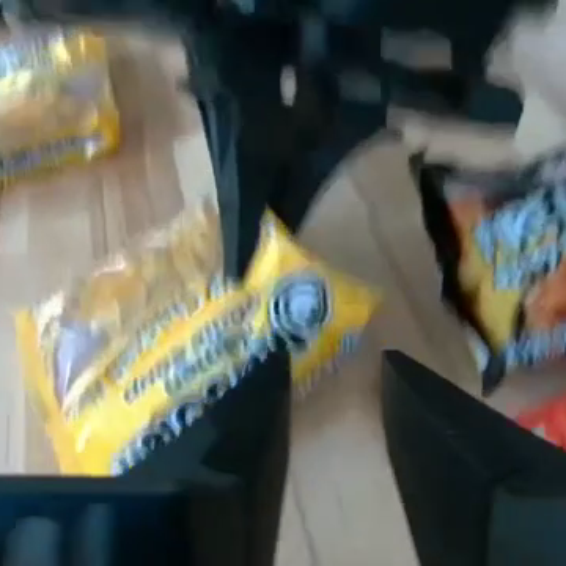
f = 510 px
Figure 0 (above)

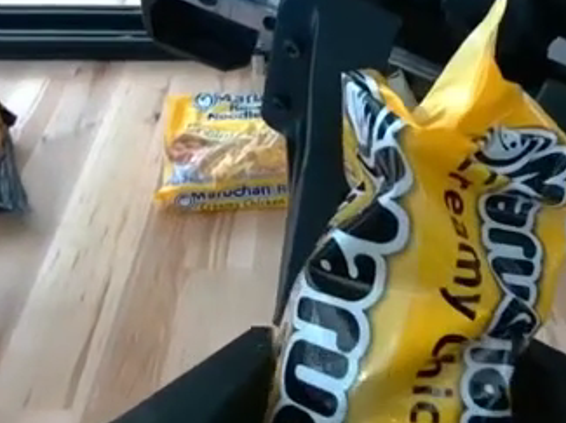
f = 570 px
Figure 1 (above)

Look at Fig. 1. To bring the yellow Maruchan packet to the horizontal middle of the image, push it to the left.
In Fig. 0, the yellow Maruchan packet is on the left.
